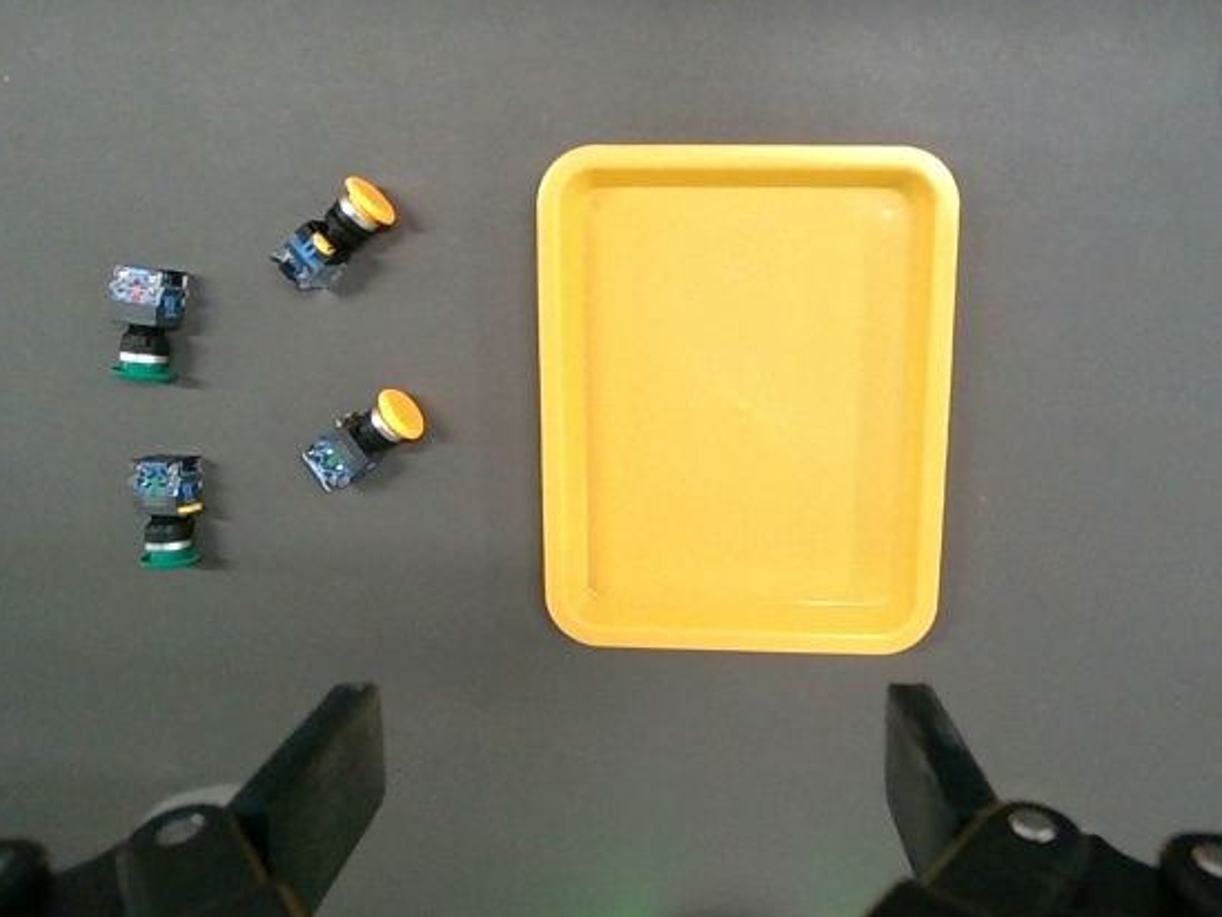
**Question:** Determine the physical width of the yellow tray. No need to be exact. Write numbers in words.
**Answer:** Twenty-seven centimetres.

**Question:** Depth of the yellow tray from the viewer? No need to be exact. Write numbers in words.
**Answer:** Fifty-eight centimetres.

